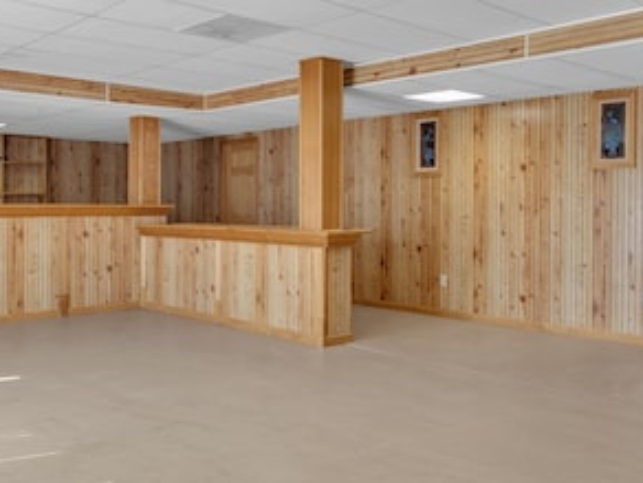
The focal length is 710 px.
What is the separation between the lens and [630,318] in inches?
256

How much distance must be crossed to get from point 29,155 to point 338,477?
32.0 feet

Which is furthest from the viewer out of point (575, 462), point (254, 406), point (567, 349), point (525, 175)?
point (525, 175)

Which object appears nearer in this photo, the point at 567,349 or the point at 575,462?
the point at 575,462

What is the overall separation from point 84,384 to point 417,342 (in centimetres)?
292

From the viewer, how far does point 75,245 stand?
7.66 m

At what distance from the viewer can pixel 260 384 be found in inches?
183

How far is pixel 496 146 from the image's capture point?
24.5 feet

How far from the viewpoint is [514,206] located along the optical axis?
7.34 metres

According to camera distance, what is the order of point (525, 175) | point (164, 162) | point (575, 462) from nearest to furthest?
point (575, 462) → point (525, 175) → point (164, 162)

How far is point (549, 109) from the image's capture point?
7026mm

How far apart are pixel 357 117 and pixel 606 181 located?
125 inches

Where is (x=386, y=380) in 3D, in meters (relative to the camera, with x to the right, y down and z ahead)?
(0.43, 0.94, 4.86)

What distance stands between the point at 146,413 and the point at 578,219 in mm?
4655

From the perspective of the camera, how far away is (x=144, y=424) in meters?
3.73

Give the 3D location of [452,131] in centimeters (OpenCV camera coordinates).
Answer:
(143, -122, 786)

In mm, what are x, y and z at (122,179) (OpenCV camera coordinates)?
(-3578, -1108, 12432)

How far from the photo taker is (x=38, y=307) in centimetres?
737

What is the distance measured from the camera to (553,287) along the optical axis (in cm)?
703

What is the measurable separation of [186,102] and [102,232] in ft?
5.75

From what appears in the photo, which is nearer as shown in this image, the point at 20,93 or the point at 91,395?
the point at 91,395

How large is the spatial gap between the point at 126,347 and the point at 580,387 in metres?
3.49

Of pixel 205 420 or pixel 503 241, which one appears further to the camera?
pixel 503 241
